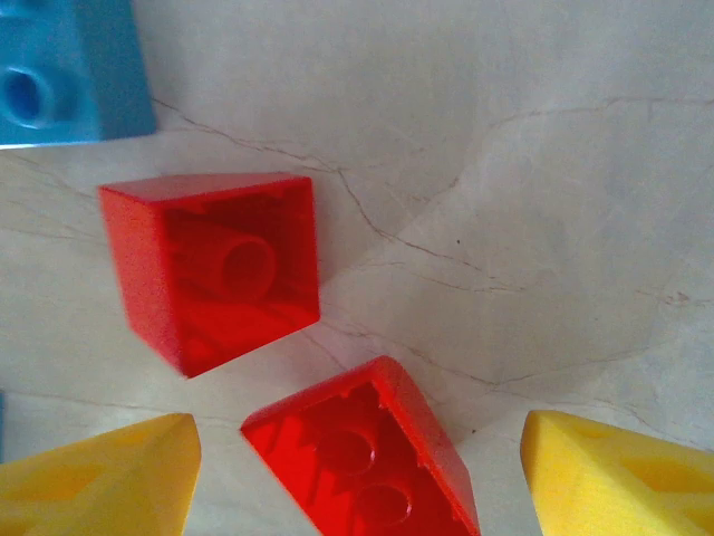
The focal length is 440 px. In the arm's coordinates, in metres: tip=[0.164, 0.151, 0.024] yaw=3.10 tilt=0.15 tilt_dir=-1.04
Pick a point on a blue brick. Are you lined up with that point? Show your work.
Blue brick: pixel (69, 69)
Where the gripper would land: (358, 435)
Offset right in the picture ≈ -0.045 m
Offset up in the picture ≈ 0.072 m
Picture right, in the arm's axes = (cos(yaw), sin(yaw)) = (cos(3.10), sin(3.10)) = (-0.999, 0.042)
Picture up, in the arm's axes = (-sin(yaw), cos(yaw)) = (-0.042, -0.999)
Move = offset right · picture right + offset up · picture up = -0.045 · (-0.999, 0.042) + 0.072 · (-0.042, -0.999) = (0.042, -0.074) m
Goal = tip + move = (0.164, 0.151) + (0.042, -0.074) = (0.206, 0.077) m
Distance to move = √(0.042² + (-0.074)²) = 0.085 m
Lined up (within 0.02 m)? 0.085 ≥ 0.02, so no
